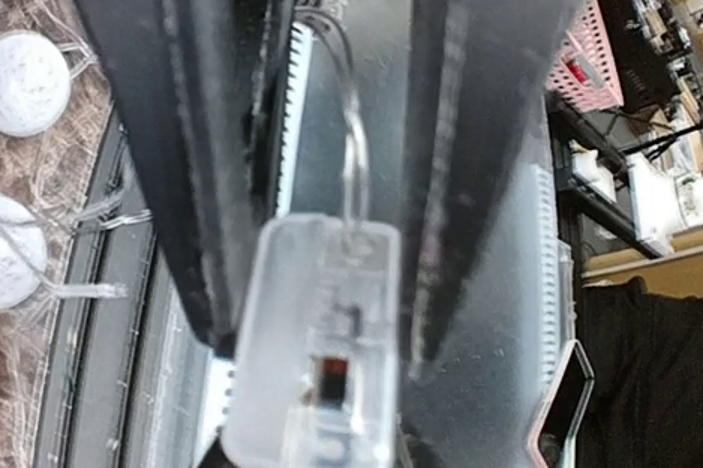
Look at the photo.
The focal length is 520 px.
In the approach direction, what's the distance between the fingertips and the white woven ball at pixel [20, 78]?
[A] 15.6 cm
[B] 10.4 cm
A
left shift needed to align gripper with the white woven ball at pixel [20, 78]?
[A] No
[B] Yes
B
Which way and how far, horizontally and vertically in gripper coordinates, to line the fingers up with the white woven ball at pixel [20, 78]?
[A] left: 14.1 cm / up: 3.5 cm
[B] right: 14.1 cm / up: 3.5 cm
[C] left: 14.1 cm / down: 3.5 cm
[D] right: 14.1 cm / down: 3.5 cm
A
